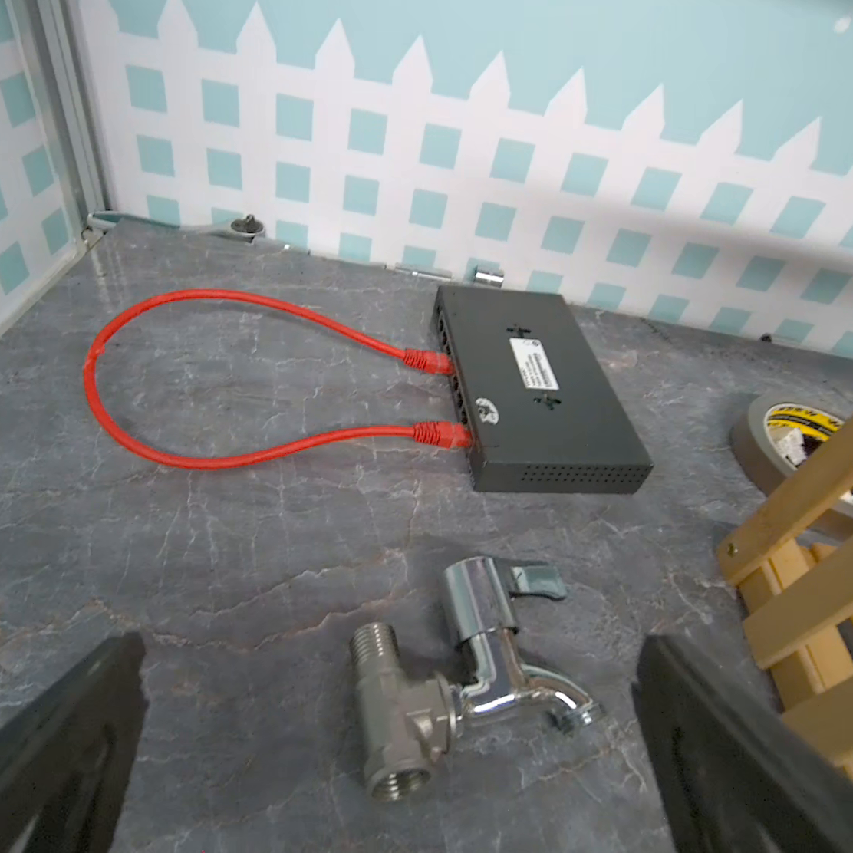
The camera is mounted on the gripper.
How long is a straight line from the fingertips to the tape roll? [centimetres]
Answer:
37.5
